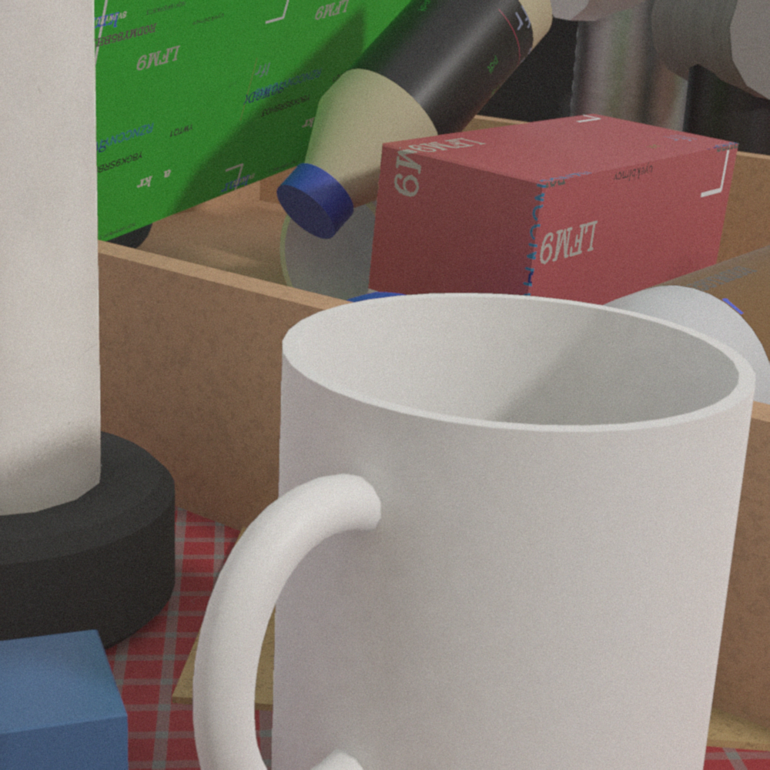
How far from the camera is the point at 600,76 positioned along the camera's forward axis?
3.052 feet

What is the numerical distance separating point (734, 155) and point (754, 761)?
341mm

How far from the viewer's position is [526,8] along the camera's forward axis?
0.596m

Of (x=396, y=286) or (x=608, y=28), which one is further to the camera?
(x=608, y=28)

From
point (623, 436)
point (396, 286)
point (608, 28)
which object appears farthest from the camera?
point (608, 28)

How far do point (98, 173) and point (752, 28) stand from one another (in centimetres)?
39.7

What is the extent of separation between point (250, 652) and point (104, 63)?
1.220ft

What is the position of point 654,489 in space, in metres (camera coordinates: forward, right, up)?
(0.235, 0.045, -0.018)

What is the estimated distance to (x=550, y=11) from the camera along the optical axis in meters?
0.608

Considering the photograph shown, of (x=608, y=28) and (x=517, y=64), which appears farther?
(x=608, y=28)

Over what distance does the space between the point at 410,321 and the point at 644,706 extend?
0.326ft

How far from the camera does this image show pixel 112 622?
1.127 ft

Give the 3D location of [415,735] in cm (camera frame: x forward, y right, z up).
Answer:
(24.8, 0.5, -6.2)

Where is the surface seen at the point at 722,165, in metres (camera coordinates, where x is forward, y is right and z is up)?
(0.589, 0.142, 0.093)

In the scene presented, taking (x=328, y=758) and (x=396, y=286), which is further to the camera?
(x=396, y=286)

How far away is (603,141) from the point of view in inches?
22.33

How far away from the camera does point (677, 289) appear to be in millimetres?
445

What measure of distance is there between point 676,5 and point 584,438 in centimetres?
66.2

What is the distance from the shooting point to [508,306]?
30.9cm

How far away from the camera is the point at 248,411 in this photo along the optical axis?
40.9cm

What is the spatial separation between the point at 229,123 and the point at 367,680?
1.404ft

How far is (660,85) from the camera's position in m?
0.924

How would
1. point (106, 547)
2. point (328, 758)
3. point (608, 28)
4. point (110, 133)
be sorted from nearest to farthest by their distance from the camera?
point (328, 758) → point (106, 547) → point (110, 133) → point (608, 28)
